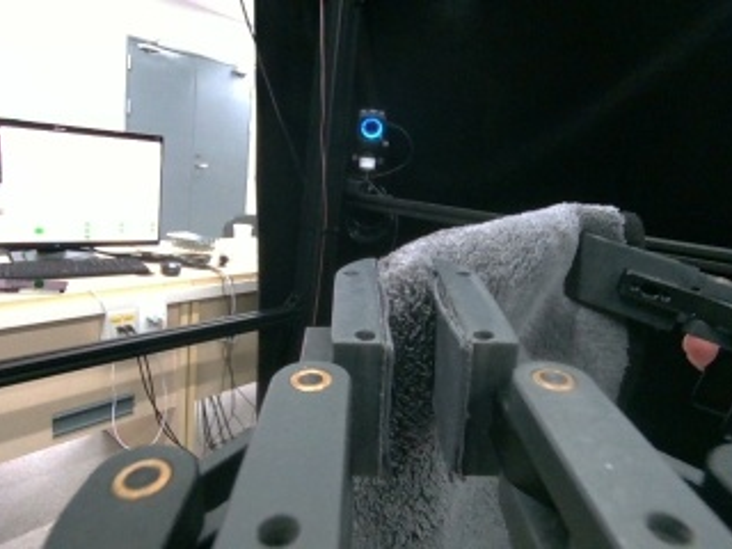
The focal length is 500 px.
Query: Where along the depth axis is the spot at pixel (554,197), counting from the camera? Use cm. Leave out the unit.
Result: 107.2
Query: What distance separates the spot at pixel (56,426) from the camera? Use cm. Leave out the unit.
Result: 127.2
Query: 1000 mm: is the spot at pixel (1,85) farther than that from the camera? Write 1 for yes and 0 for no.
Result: 1
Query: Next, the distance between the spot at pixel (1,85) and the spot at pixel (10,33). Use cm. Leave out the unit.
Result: 36.0
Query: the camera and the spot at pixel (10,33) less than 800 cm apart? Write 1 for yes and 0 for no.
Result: 1
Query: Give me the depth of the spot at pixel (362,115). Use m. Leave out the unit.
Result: 1.298
